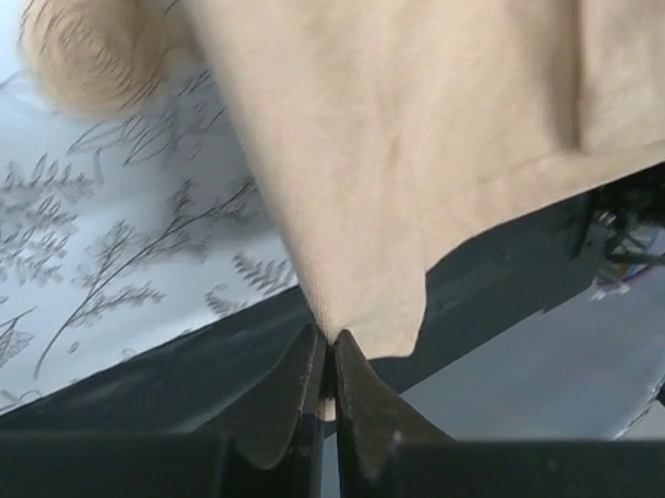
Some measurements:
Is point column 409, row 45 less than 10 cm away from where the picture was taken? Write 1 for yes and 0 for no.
0

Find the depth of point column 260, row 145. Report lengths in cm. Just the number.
17.0

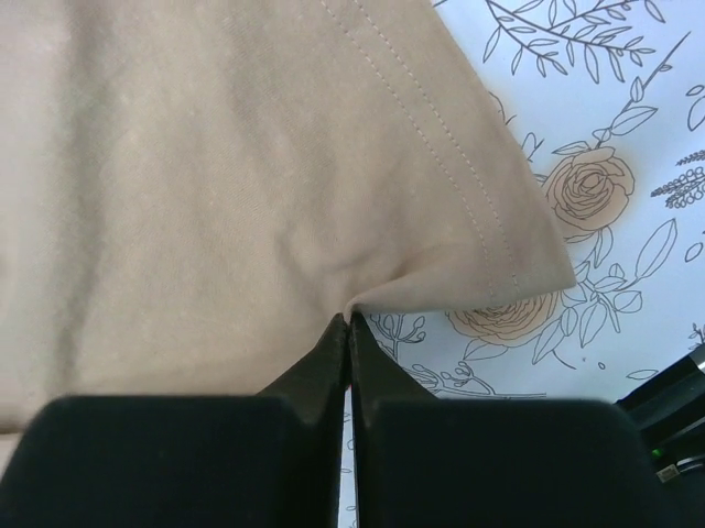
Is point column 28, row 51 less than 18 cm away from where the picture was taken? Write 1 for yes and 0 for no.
1

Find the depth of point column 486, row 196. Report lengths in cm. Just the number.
13.2

